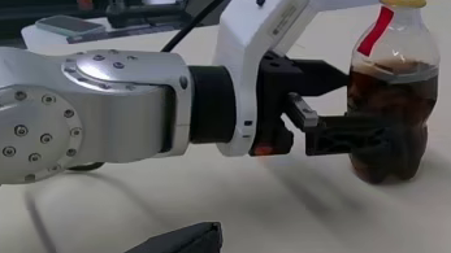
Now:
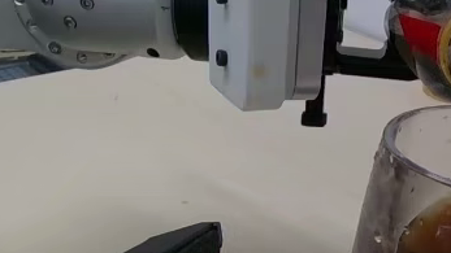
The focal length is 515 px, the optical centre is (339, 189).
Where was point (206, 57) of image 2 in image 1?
moved
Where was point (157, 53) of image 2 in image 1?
moved
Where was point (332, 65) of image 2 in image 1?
moved
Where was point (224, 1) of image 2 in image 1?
moved
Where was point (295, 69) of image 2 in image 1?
moved
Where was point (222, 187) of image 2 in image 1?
hidden
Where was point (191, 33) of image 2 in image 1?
moved
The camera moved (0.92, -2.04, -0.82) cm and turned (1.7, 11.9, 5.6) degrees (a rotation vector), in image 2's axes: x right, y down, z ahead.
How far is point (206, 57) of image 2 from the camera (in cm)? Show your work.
In image 1: it moved, so can't triangulate
Estimated depth ≈ 22.2 cm
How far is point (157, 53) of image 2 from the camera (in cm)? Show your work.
In image 1: it moved, so can't triangulate
Estimated depth ≈ 22.7 cm
